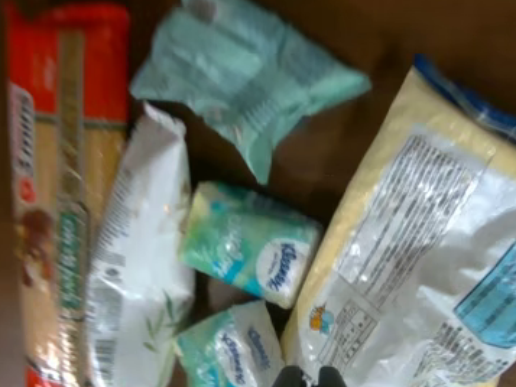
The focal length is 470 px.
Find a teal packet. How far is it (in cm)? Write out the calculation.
Position in the image: (231, 64)
Endpoints: (207, 123), (278, 18)
Span in pixels = √((278 - 207)² + (123 - 18)²) = 127 px
Real span ≈ 6.8 cm
Distance = focal length × real span / span in pixels = 470 × 6.8 / 127 = 25.2 cm
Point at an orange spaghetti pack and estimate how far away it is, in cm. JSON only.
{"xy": [68, 45], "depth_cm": 27.6}
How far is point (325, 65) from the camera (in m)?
0.234
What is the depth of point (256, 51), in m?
0.242
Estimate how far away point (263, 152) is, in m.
0.242
